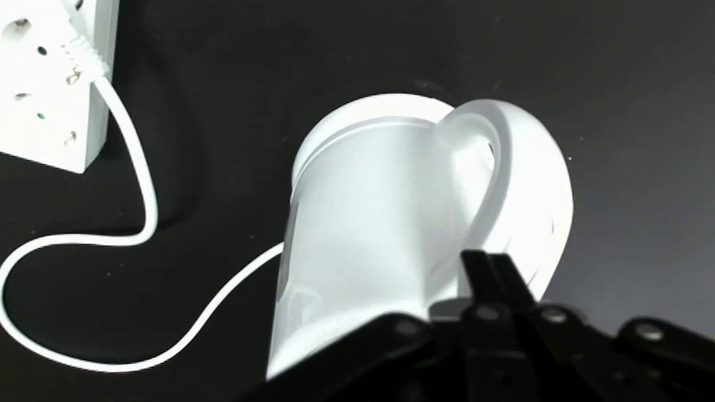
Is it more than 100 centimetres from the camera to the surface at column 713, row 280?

no

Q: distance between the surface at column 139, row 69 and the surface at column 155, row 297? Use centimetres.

Around 19.7 centimetres.

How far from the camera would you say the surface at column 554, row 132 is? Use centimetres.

Around 37.6 centimetres.

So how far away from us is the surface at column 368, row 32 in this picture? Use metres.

0.341 metres or so.

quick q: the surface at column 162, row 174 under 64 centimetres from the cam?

yes

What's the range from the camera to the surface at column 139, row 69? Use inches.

I'd say 14.1 inches.

